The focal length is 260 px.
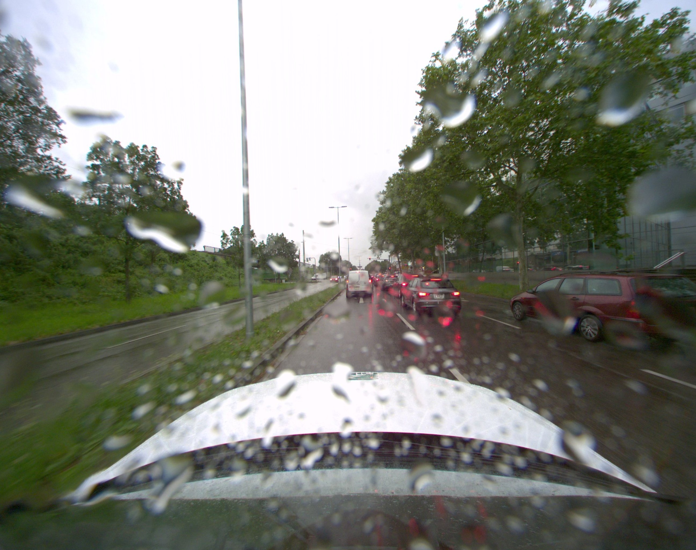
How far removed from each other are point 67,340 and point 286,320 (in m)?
7.51

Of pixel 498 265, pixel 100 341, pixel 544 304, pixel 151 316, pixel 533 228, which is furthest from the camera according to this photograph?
pixel 498 265

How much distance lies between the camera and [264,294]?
2595 cm

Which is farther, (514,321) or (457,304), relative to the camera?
(457,304)

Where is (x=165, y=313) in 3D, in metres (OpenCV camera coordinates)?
(-9.32, 1.96, 12.95)

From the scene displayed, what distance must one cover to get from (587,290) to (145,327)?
16387 mm

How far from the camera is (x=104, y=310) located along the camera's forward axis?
13357 millimetres

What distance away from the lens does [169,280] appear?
79.4 feet

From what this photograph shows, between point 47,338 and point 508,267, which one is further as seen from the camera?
point 508,267

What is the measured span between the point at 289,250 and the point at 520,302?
39.2 metres

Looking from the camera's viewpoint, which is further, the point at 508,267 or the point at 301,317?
the point at 508,267

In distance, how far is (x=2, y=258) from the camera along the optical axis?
1564 cm

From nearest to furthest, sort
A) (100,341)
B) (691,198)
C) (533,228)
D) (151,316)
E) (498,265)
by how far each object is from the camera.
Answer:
(100,341) < (151,316) < (533,228) < (691,198) < (498,265)

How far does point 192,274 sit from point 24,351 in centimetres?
2263

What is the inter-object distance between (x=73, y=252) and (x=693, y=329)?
3197cm

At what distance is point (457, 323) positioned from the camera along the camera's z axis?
9.19m

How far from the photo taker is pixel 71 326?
9.11 metres

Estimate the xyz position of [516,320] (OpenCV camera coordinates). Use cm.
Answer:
(509, 145, 810)

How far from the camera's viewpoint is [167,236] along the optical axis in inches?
614

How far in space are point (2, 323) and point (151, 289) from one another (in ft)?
34.6

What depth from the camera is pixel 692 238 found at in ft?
99.5

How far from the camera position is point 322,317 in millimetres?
9370

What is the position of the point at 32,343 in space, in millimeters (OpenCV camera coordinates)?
(-9375, 2034, 7630)
